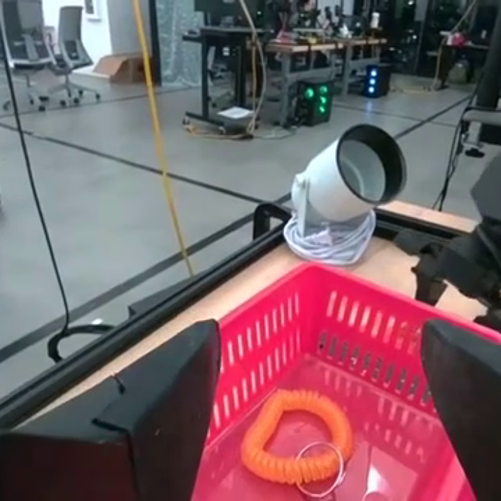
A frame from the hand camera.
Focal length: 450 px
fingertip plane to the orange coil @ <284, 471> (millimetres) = 57
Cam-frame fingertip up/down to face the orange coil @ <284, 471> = down
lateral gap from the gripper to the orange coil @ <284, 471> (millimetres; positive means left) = 9
